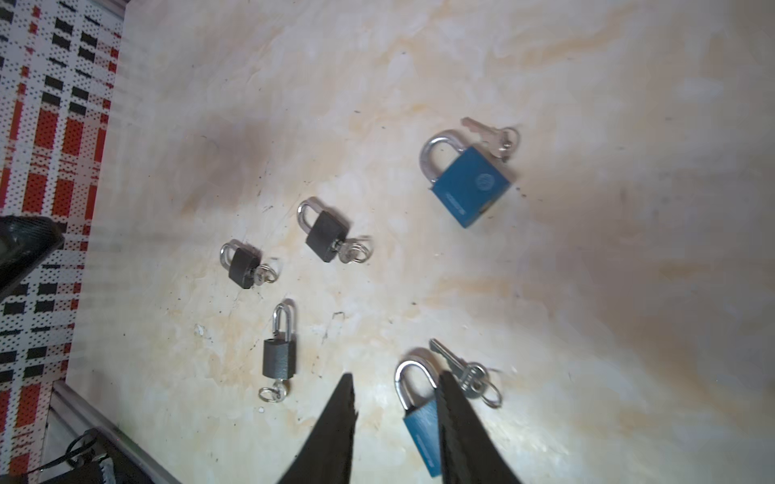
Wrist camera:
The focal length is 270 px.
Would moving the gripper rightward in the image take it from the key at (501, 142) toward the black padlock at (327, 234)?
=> no
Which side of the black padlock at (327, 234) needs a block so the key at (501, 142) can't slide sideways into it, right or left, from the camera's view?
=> right
